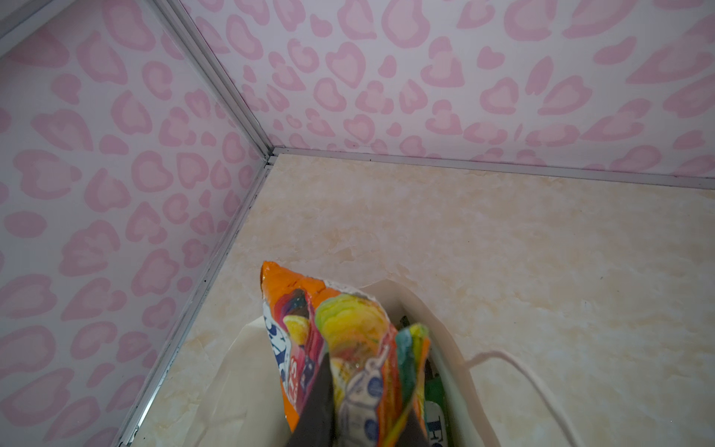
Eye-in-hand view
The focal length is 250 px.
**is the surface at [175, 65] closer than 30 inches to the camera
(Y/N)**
Y

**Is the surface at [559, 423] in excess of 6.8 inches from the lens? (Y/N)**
Y

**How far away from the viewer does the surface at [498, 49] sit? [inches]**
approx. 14.1 inches

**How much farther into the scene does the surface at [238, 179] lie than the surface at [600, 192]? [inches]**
approx. 9.0 inches

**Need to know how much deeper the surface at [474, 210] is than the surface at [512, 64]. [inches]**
approx. 3.8 inches

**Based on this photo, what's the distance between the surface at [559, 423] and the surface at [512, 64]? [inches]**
approx. 17.9 inches

